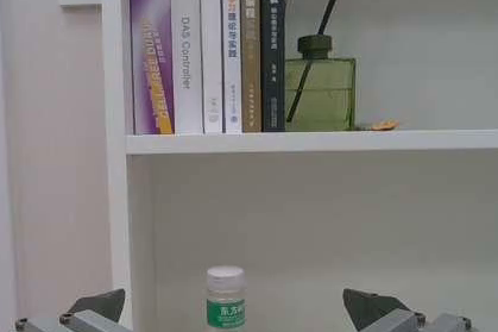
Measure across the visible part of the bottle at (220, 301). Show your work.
Real span ~ 3.9 cm
Endpoints: (206, 301), (244, 303)
Span in the image = sqrt((244 - 206)**2 + (303 - 301)**2) = 38 px
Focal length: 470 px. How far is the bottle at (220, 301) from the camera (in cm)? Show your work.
Depth = focal length * real span / span in the image = 470 * 3.9 / 38 = 48.2 cm
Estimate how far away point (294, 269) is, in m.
0.70
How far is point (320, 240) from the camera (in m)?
0.70
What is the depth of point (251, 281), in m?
0.70
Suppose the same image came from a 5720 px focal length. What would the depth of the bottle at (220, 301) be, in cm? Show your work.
Depth = focal length * real span / span in the image = 5720 * 3.9 / 38 = 587.1 cm
